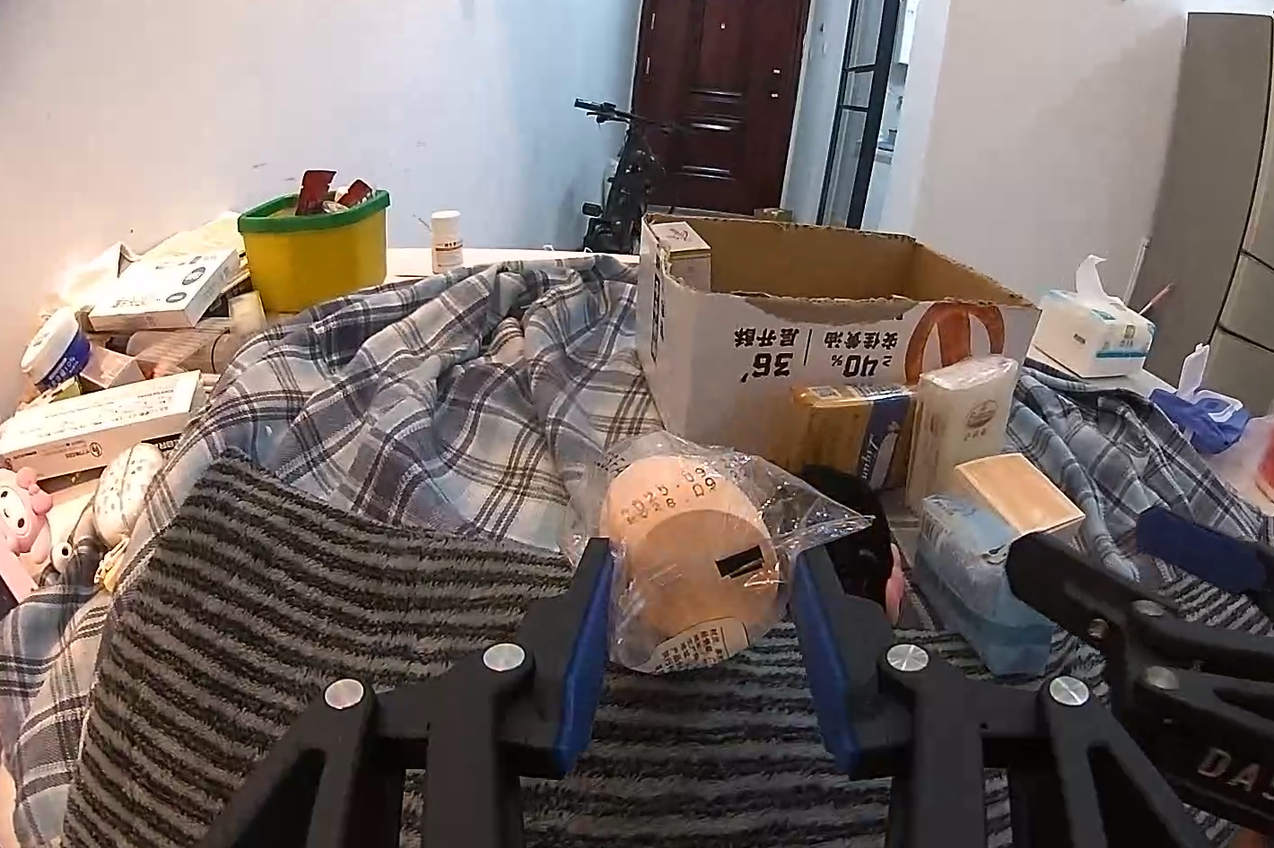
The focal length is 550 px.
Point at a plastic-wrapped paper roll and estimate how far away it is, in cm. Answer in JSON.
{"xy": [702, 571], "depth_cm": 11.8}
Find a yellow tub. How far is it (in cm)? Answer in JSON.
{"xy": [313, 259], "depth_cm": 35.2}
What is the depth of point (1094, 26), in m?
1.075
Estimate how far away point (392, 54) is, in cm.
79.4
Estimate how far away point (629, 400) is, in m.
0.326
